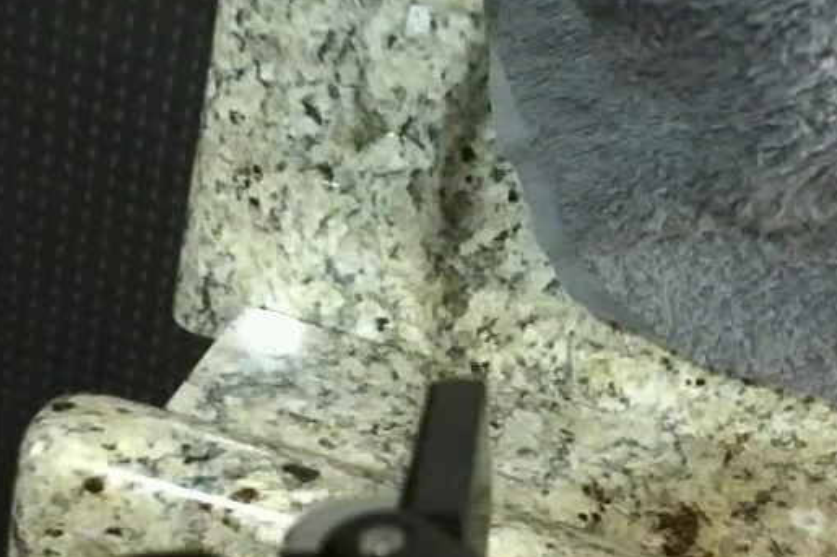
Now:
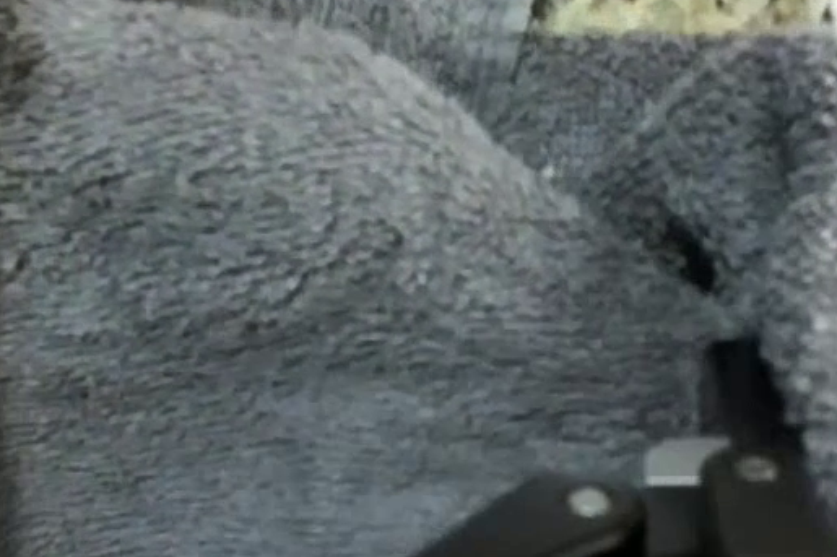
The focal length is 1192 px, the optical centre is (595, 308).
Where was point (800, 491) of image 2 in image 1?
on the gripper
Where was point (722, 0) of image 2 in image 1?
out of view
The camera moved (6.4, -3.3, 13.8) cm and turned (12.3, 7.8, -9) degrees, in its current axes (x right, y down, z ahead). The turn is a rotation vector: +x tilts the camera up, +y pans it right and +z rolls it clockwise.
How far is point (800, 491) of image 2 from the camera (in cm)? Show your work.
In image 1: it moves with the camera, so can't triangulate
Depth by eye ≈ 11.9 cm
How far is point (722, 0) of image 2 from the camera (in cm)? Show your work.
In image 1: out of view, so can't triangulate
Depth by eye ≈ 23.7 cm
